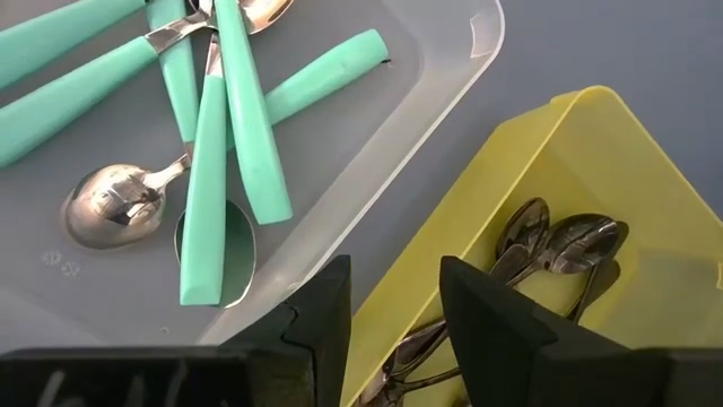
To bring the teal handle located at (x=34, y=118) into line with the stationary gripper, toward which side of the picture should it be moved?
right
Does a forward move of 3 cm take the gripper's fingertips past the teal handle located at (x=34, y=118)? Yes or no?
no
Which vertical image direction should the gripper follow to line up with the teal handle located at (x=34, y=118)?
up
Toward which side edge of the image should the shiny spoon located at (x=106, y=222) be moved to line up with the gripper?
right
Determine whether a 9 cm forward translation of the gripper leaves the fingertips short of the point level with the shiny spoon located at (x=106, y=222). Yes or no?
no
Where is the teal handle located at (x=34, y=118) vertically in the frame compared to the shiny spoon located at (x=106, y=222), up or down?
up
